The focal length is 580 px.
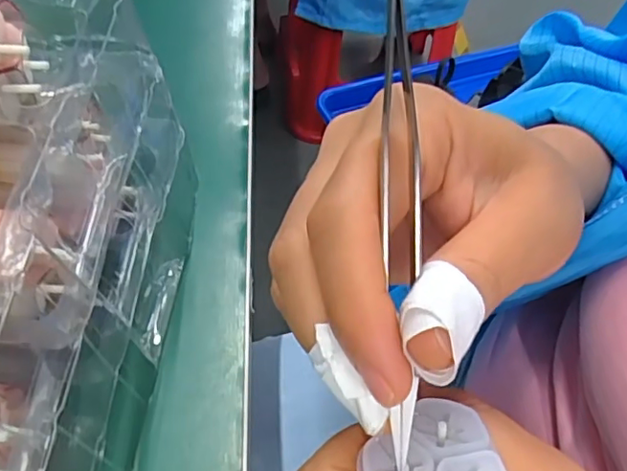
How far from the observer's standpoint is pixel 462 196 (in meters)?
0.15

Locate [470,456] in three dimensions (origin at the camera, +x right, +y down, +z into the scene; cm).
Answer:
(3.9, 5.5, 14.2)

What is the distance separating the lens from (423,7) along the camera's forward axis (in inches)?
41.79

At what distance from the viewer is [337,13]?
1.03m

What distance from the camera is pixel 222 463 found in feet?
0.63

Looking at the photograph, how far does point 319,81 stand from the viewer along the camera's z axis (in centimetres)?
121.6

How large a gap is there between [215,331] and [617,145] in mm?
171

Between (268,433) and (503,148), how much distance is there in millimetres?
230

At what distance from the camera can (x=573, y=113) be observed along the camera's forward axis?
23.2cm

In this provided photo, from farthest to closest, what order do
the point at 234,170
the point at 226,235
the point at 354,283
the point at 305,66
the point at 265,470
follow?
the point at 305,66 > the point at 265,470 > the point at 234,170 > the point at 226,235 > the point at 354,283

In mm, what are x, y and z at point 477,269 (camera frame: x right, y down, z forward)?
(38, 8, 135)

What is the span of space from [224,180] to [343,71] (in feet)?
4.11

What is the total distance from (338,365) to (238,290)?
10.4 cm

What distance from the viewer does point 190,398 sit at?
0.669ft

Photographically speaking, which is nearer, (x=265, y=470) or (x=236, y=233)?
(x=236, y=233)

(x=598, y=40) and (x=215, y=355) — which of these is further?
(x=598, y=40)

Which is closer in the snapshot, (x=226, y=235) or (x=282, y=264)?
(x=282, y=264)

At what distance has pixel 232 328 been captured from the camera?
0.727 ft

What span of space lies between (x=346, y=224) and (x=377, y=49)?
137.8 centimetres

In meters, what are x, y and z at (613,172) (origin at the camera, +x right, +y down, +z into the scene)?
(0.118, -0.025, 0.231)

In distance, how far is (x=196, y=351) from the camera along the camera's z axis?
0.21 m

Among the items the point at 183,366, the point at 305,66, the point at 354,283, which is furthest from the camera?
the point at 305,66

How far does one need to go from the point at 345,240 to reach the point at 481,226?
0.04 meters
